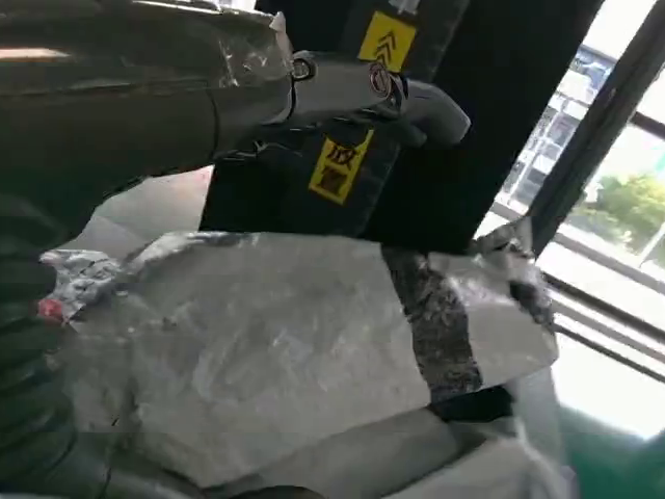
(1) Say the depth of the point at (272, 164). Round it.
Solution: 0.26m
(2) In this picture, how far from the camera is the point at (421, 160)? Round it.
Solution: 0.24m
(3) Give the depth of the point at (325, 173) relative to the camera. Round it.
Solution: 0.25m
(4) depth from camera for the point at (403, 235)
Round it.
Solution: 0.26m
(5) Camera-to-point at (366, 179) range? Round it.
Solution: 0.25m
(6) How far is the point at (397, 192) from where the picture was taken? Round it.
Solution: 0.25m
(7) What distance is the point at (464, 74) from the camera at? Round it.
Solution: 0.21m
